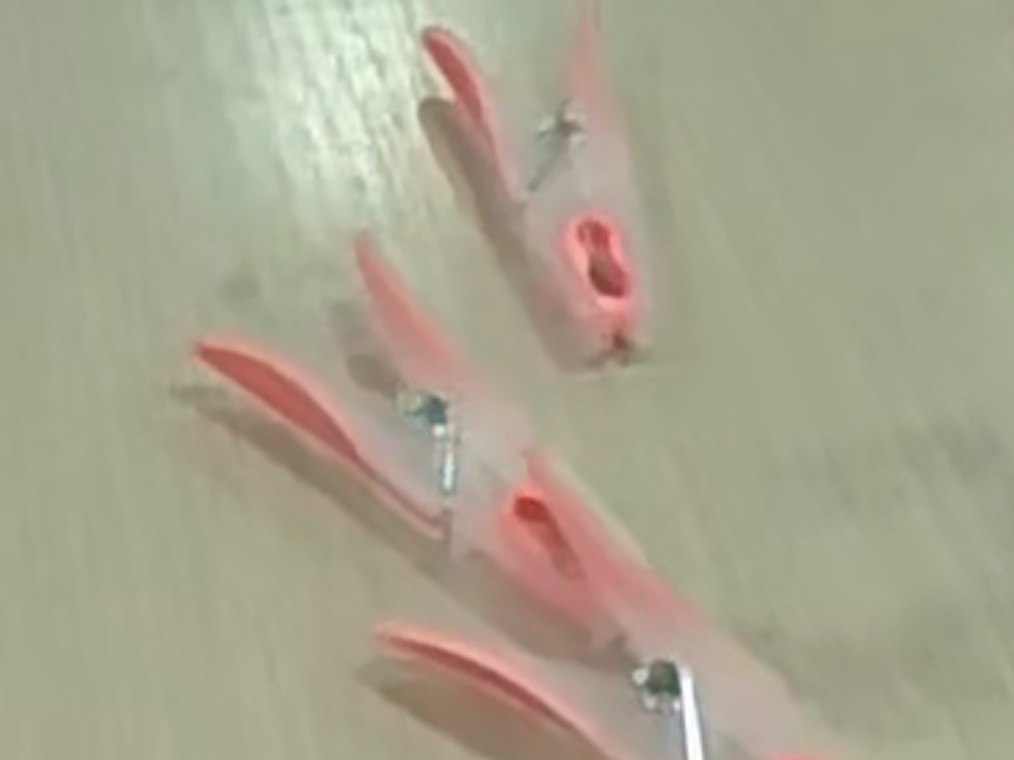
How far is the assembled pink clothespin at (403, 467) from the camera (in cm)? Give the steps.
Endpoints: (359, 303), (615, 638)
Real span ≈ 6.3 cm
Span in pixels = √((615 − 359)² + (638 − 303)²) = 422 px
Focal length ≈ 2200 px
Depth = focal length × real span / span in pixels = 2200 × 6.3 / 422 = 32.8 cm
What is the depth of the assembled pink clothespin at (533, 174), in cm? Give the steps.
Endpoints: (469, 46), (567, 360)
Real span ≈ 5.5 cm
Span in pixels = √((567 − 469)² + (360 − 46)²) = 329 px
Depth = focal length × real span / span in pixels = 2200 × 5.5 / 329 = 36.8 cm
